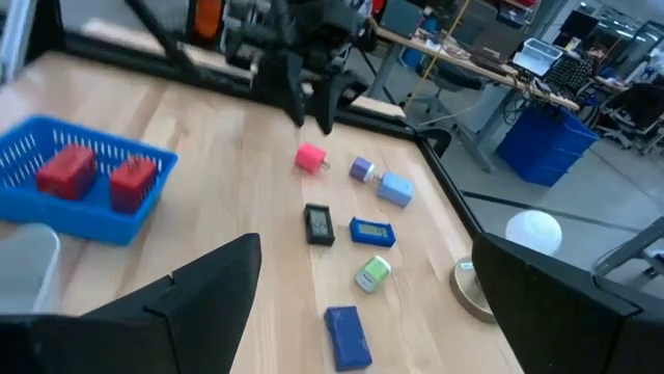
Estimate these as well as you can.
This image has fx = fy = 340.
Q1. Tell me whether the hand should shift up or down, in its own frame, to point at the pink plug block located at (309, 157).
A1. Down

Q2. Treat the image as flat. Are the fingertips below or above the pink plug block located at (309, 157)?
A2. Below

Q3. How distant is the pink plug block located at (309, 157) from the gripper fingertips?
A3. 438 mm

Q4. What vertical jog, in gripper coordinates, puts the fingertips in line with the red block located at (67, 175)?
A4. Down: 47 mm

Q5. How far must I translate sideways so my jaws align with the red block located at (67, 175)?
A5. Left: 272 mm

